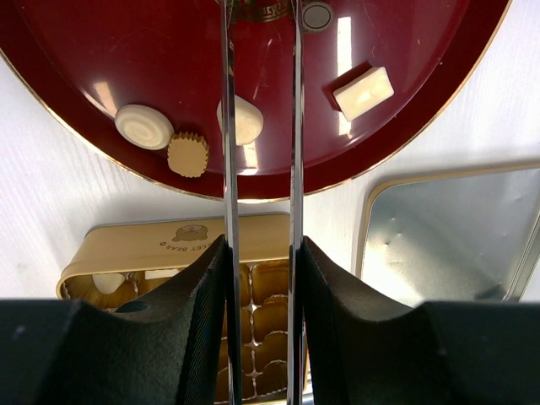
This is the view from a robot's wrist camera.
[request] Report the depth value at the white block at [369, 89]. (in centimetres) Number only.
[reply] 21.8
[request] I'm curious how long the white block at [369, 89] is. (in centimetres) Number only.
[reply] 3.6
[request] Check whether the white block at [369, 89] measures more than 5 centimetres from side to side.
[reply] no
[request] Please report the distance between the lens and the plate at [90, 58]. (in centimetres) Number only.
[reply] 20.4
